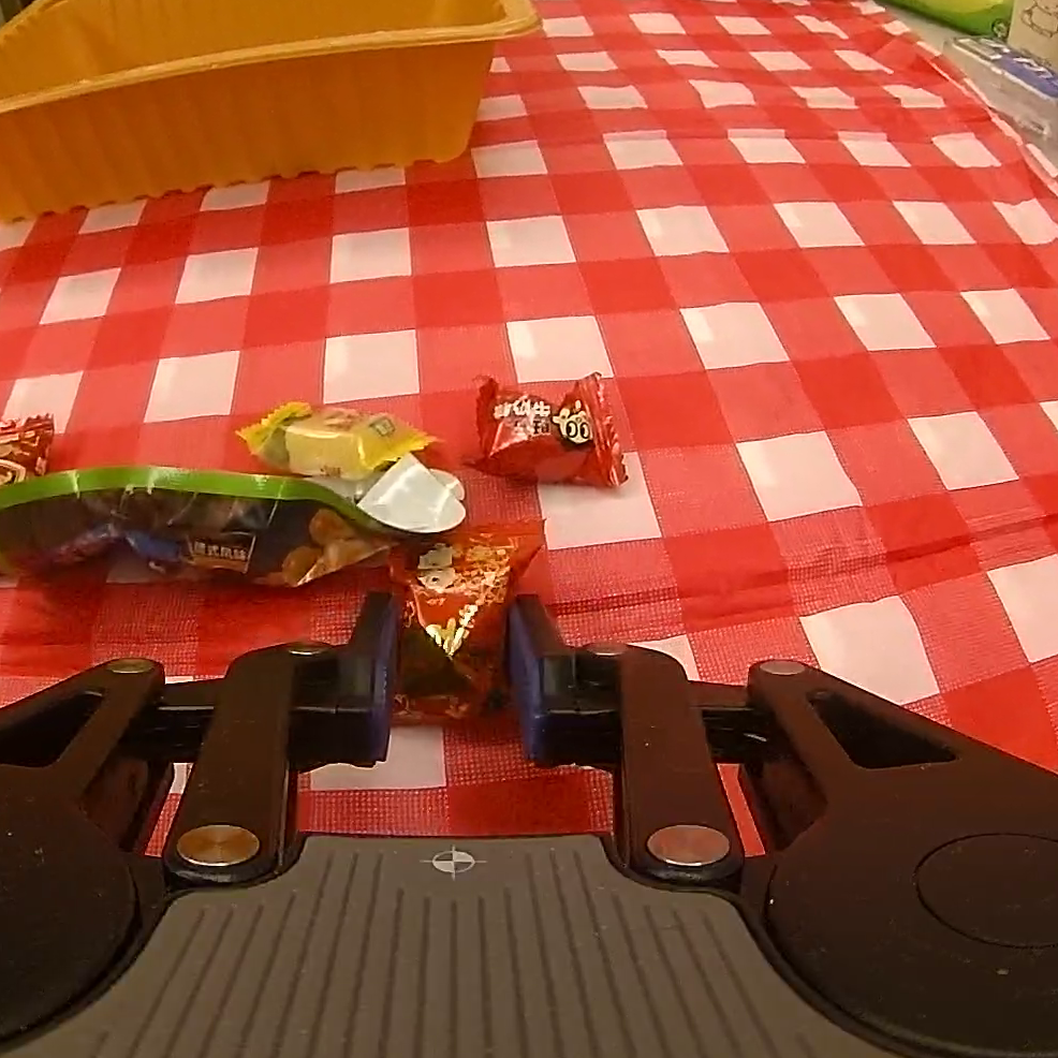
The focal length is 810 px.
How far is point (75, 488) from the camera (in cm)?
15.7
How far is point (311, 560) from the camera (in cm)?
17.5
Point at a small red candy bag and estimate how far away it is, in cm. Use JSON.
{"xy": [528, 437], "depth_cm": 19.3}
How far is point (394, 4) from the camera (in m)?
0.41
